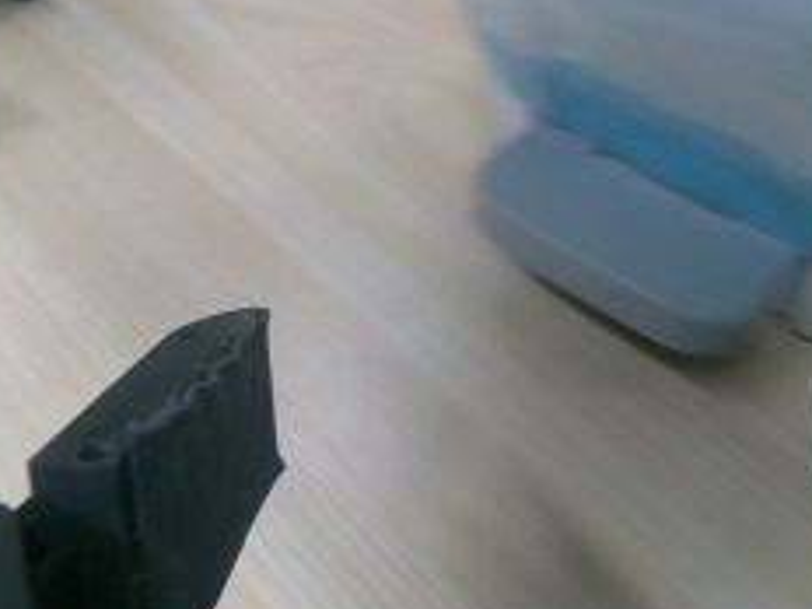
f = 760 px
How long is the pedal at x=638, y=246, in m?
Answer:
About 0.066 metres.
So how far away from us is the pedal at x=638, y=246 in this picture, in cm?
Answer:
About 15.3 centimetres.
